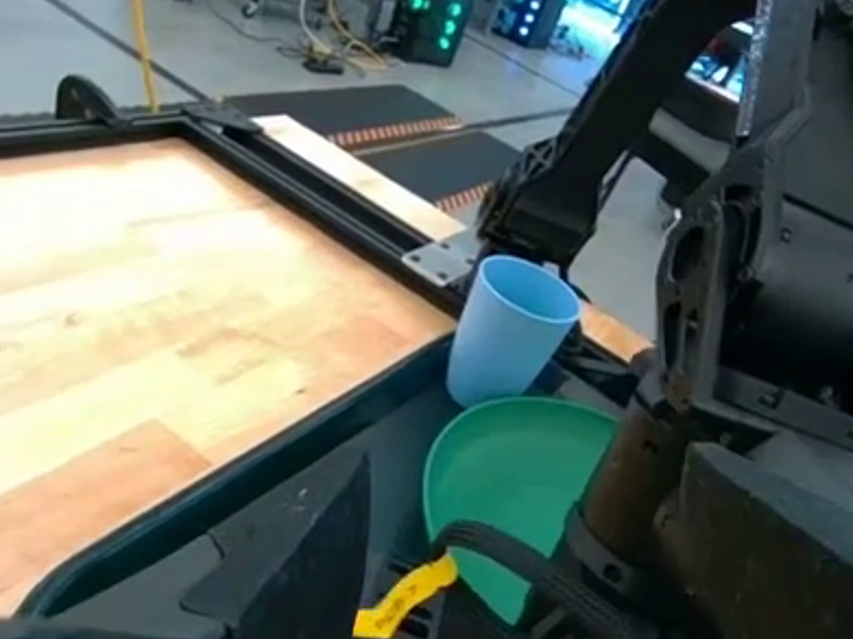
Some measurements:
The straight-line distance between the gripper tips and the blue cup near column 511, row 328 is 38.9 cm.
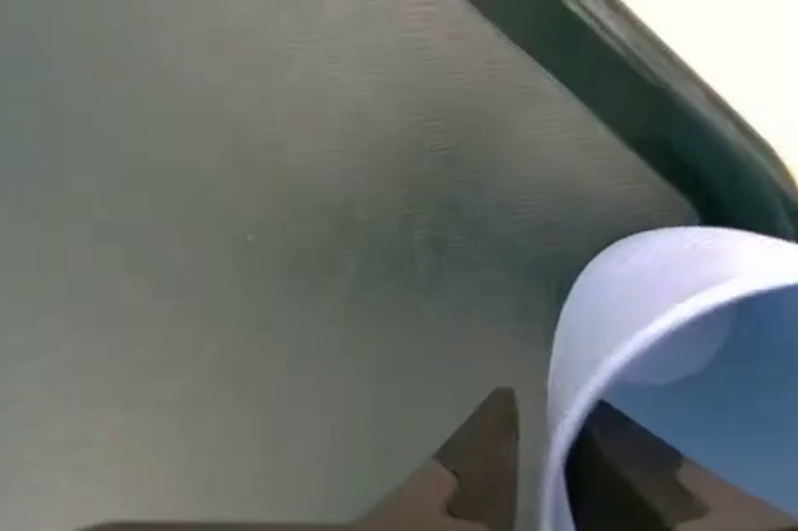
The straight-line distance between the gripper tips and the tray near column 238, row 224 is 11.0 cm.
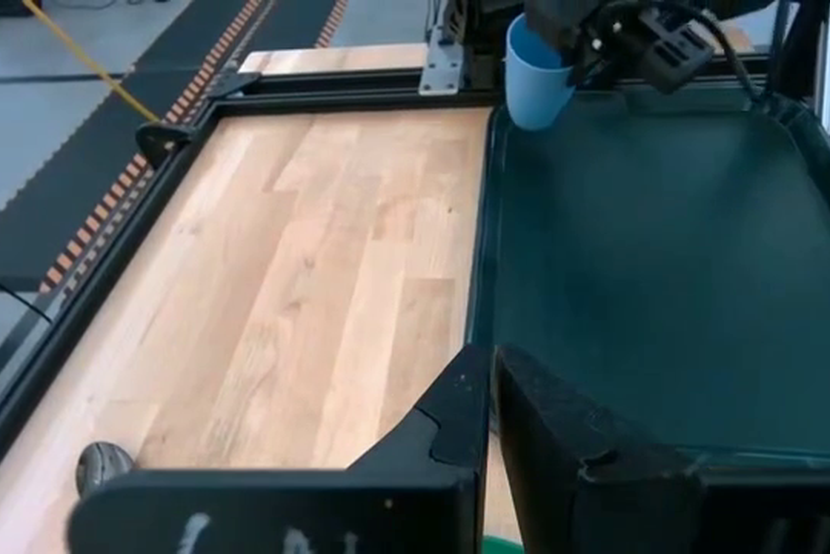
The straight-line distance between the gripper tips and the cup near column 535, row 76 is 42.0 cm.
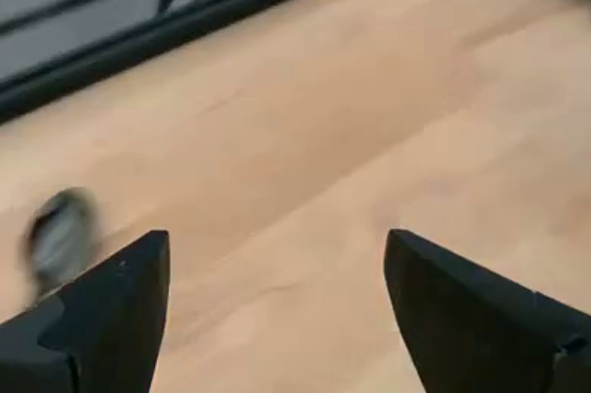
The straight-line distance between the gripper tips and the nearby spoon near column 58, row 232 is 20.0 cm.
